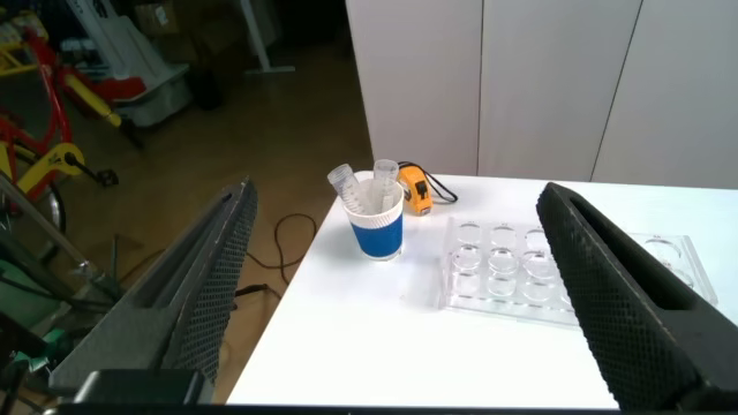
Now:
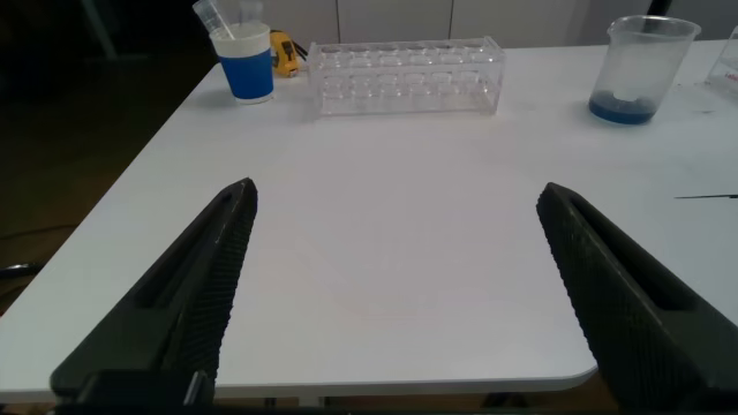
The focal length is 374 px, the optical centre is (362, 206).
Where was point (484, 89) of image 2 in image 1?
hidden
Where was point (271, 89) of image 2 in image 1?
[399, 244]
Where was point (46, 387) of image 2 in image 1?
out of view
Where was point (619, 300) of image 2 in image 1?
on the gripper
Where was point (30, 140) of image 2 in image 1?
[200, 150]
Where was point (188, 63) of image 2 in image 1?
[329, 76]
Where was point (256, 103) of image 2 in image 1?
[383, 260]
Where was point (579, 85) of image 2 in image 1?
out of view
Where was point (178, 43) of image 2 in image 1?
[321, 53]
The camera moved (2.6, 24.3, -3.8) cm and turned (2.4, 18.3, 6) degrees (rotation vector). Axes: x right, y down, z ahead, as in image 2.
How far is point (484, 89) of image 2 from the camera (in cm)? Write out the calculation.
In image 1: hidden, so can't triangulate
Depth ≈ 46.8 cm
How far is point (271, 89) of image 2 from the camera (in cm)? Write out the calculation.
In image 1: (399, 244)
Lens distortion: small
Corrected for the turn = (399, 244) rotated by (-2.4, -18.3, -6) degrees = (283, 263)
Shift in y = 263 − 89 = 174 px
Pixels from centre = 263 − 206 = 57 px
Depth = (focal length × move down − pixels from centre × move ahead) ÷ shift = (374 × 24.3 − 57 × (-3.8)) ÷ 174 = (9088.2 − (-216.6)) ÷ 174 = 9304.8 ÷ 174 = 53.5 cm
